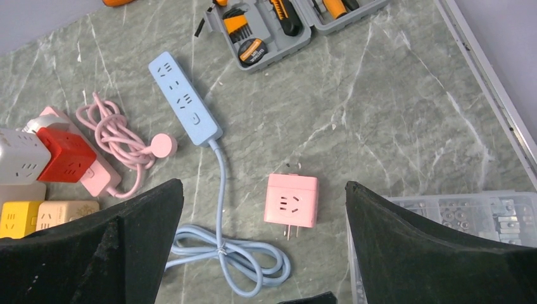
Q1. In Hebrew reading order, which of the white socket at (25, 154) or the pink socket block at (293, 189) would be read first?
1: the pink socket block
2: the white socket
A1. 1

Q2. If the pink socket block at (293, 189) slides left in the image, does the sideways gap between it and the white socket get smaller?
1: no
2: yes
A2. 2

